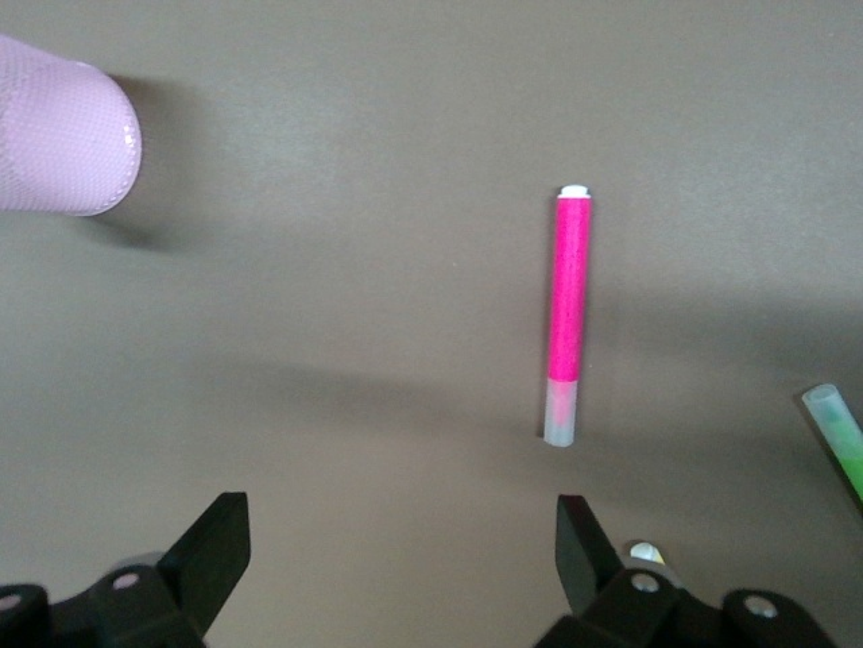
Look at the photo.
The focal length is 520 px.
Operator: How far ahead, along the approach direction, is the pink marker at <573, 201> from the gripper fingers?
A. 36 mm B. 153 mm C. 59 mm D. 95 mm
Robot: D
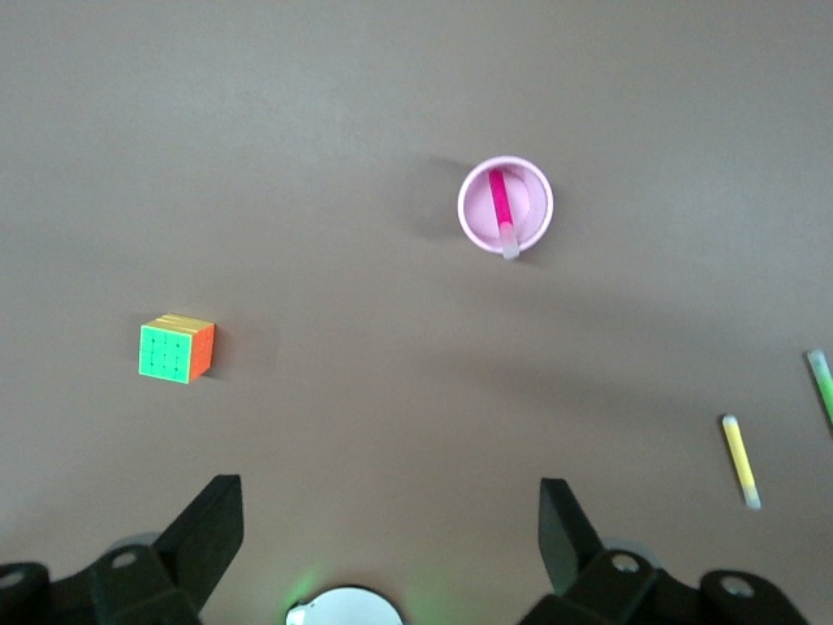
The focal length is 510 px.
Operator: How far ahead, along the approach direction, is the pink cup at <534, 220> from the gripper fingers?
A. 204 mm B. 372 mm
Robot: B
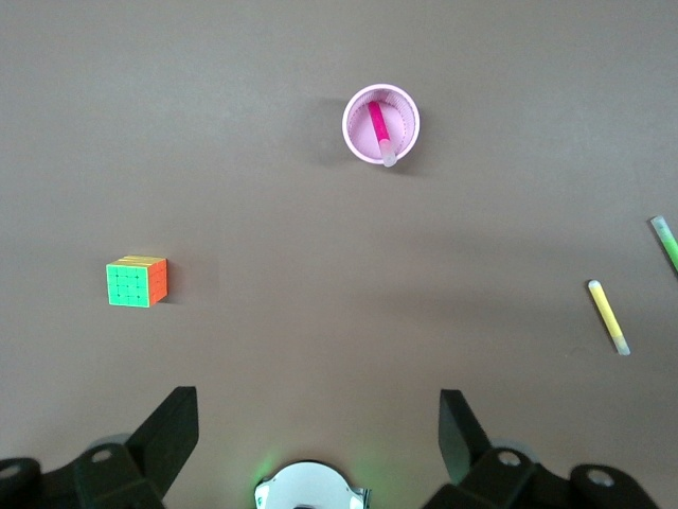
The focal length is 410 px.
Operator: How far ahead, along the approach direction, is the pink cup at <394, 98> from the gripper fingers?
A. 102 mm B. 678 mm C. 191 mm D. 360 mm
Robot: D
